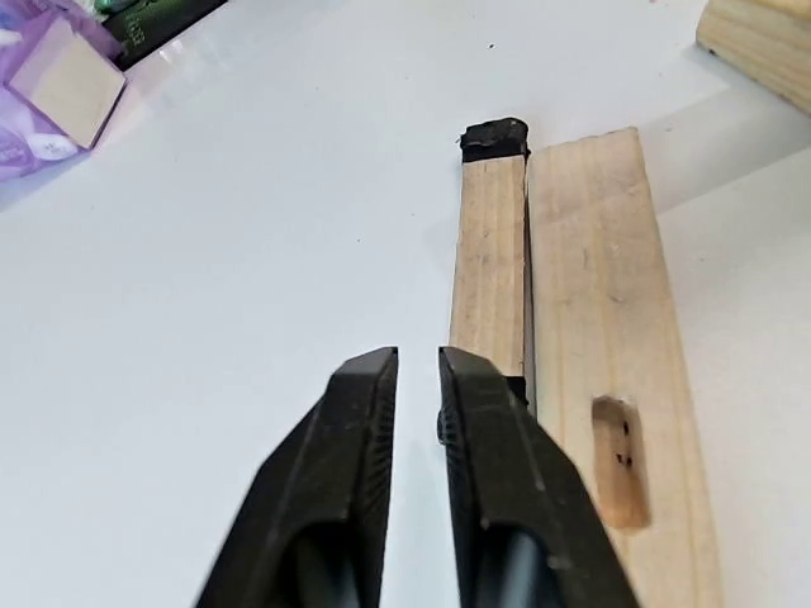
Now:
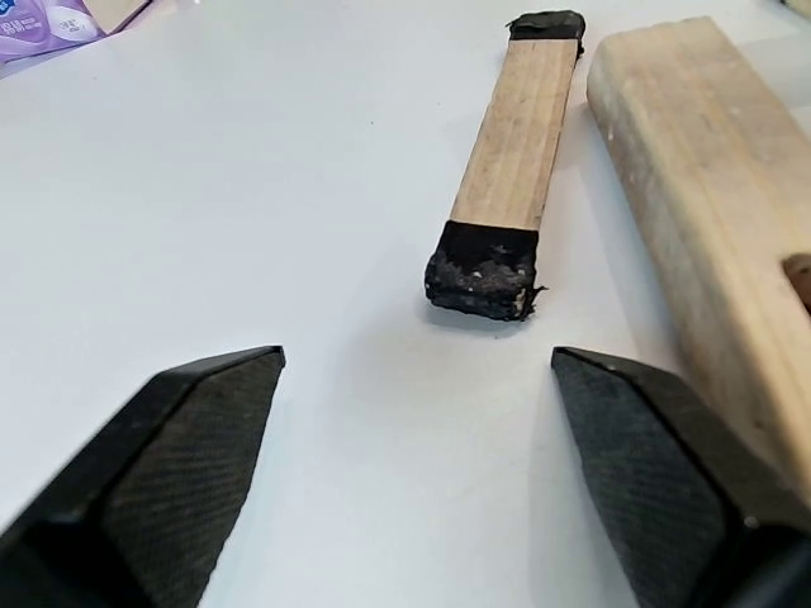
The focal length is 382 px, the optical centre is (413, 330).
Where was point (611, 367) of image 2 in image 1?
on the gripper
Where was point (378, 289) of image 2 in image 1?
[405, 420]
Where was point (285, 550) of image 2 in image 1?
out of view
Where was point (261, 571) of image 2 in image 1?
out of view
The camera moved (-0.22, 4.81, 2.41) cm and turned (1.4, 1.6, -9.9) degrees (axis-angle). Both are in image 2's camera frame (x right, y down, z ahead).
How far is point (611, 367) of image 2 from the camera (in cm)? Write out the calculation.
In image 1: it moves with the camera, so can't triangulate
Depth ≈ 7.0 cm
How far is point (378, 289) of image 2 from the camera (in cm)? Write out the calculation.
In image 1: (405, 420)
Lens distortion: small
Corrected for the turn = (405, 420) rotated by (-1.4, -1.6, 9.9) degrees = (378, 426)
Parallax in y = 426 − 289 = 137 px
Pixels from centre = 426 − 330 = 96 px
Depth = (focal length × move down − pixels from centre × move ahead) ÷ parallax = (382 × 4.81 − 96 × 2.41) ÷ 137 = (1837.42 − 231.36) ÷ 137 = 1606.06 ÷ 137 = 11.7 cm
